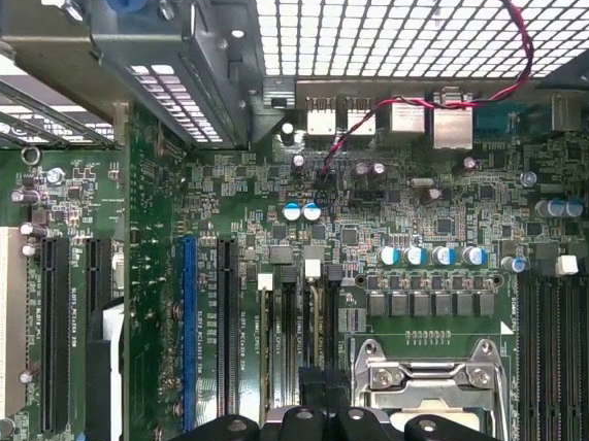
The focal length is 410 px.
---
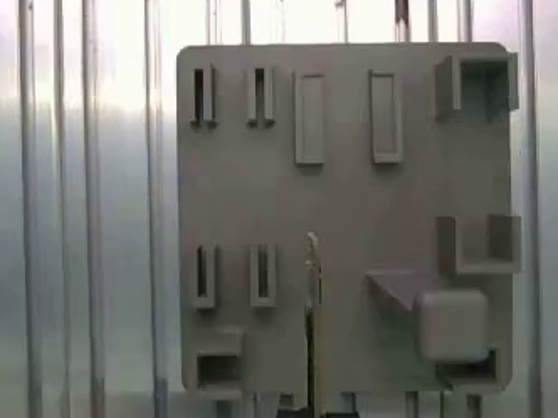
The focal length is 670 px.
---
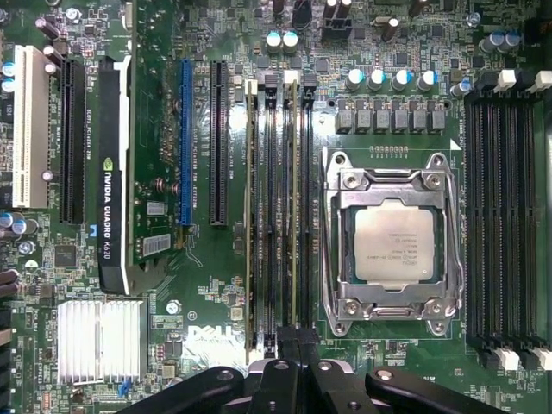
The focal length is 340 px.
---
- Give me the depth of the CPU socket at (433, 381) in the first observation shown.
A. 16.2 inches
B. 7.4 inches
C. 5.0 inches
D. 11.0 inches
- B
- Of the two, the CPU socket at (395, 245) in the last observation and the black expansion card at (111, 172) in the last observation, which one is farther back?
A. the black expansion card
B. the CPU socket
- B
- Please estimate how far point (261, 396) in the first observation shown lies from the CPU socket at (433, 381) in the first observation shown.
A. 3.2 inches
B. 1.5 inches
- A
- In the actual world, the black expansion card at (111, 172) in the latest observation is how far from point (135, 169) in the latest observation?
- 0.3 inches.
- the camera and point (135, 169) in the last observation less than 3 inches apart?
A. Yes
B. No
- B
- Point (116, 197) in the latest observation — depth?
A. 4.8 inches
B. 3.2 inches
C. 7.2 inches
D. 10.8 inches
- A
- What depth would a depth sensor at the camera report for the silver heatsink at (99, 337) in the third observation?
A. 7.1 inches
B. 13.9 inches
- A
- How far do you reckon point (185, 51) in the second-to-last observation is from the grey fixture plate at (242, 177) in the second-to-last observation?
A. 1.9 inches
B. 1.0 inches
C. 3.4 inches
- C
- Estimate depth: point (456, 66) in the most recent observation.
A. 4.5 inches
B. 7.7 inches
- B
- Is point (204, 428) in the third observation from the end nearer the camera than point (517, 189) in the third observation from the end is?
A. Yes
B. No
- A
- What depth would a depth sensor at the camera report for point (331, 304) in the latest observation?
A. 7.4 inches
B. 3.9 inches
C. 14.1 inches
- A
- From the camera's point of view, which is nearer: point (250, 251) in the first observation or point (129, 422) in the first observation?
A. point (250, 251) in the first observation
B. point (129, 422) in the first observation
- B
